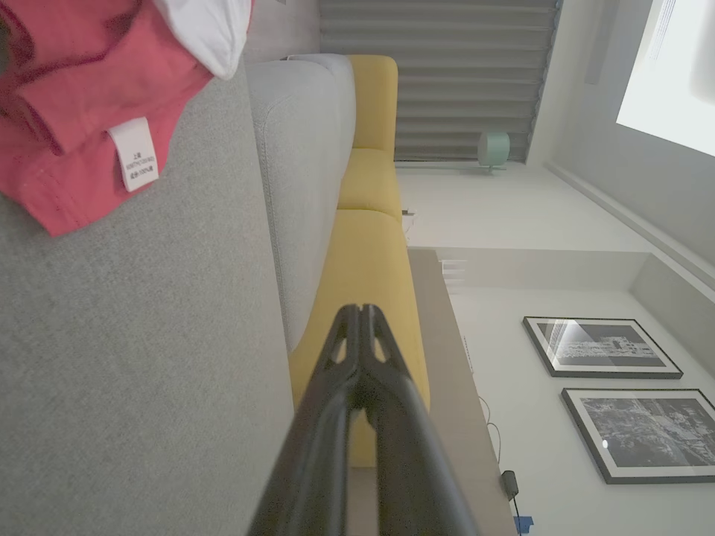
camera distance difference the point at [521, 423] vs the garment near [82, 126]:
4.3ft
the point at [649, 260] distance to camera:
6.9ft
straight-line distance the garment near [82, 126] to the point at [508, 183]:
11.2ft
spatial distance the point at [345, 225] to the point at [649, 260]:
6.0ft
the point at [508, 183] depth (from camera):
10.4ft
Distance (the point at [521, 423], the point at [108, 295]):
5.3ft
